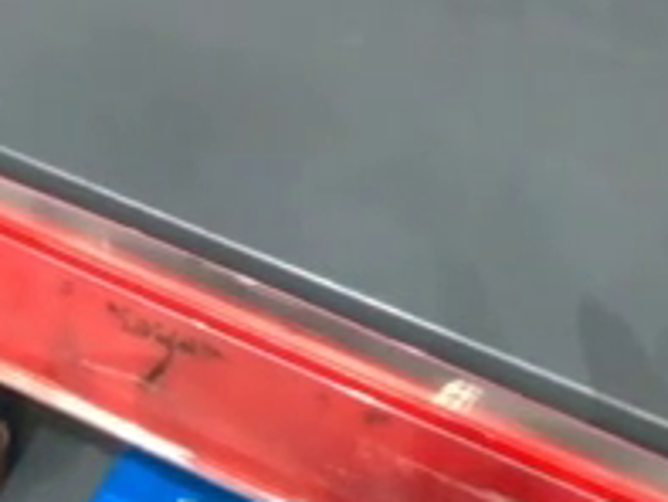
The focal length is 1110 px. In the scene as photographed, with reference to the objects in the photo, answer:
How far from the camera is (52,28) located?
0.782 ft

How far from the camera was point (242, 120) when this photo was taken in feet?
0.777

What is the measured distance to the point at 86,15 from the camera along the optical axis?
24.2cm

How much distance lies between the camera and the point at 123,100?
9.18 inches

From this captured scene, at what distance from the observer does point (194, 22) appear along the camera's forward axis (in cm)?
24.8

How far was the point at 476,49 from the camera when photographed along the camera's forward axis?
26.0cm

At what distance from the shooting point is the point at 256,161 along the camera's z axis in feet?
0.761

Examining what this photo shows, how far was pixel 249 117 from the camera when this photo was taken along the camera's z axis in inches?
9.36

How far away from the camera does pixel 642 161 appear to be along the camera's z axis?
0.250 meters
